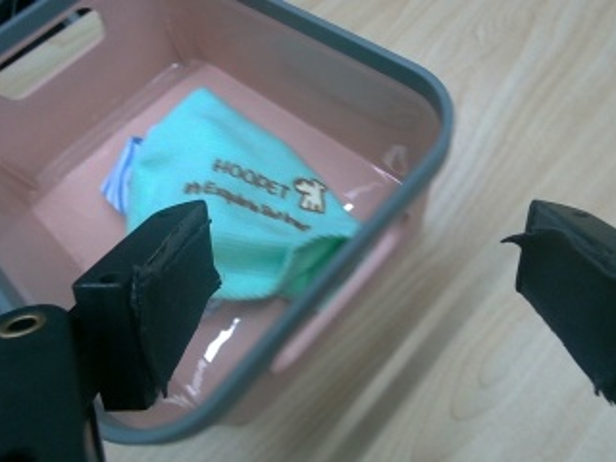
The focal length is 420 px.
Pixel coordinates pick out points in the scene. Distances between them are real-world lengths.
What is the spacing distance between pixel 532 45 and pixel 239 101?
0.221m

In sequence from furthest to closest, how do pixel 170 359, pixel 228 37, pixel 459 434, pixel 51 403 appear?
pixel 228 37
pixel 459 434
pixel 170 359
pixel 51 403

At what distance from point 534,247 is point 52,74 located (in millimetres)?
327

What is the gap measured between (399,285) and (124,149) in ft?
0.741

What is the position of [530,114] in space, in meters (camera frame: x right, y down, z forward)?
(0.149, -0.078, 0.269)

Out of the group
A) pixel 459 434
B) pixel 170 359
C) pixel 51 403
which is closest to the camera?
pixel 51 403

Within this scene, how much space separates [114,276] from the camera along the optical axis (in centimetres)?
7.2

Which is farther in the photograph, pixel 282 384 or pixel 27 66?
pixel 27 66

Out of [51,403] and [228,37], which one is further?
[228,37]

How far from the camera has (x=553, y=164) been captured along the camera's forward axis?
0.249m

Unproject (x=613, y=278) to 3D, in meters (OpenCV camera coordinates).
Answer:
(0.053, 0.008, 0.068)

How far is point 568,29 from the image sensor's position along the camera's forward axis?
11.62 inches

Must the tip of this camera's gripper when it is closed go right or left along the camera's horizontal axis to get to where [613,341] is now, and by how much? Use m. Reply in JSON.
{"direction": "right", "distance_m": 0.036}

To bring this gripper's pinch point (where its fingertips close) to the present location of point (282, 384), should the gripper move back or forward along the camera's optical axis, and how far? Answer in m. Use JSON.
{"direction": "forward", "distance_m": 0.100}

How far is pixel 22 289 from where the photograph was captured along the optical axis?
7.61 inches

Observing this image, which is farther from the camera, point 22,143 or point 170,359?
point 22,143

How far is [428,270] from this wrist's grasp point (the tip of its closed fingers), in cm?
13.7

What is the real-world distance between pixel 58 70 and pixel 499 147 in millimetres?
304

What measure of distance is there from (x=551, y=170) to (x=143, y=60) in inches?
12.04

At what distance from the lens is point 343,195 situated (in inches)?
10.45

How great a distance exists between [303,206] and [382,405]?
116 mm

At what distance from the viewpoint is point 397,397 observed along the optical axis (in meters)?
0.210

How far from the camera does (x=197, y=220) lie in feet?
0.314

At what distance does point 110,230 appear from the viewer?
288mm

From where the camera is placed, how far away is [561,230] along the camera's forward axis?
8.2 cm

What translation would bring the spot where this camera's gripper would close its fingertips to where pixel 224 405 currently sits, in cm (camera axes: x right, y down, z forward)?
(-4.6, 5.6, 3.2)

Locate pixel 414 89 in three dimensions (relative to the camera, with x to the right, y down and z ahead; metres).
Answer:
(0.049, -0.065, 0.190)
